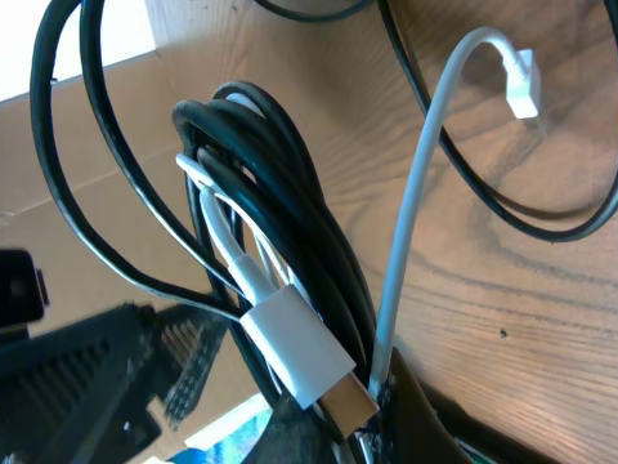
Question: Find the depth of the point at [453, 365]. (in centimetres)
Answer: 32.3

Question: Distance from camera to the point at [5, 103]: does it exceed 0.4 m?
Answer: yes

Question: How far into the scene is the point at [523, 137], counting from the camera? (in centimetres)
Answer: 15.8

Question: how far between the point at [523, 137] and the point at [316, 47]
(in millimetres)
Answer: 167

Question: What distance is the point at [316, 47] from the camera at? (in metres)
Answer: 0.277

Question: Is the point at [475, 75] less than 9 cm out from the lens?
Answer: no

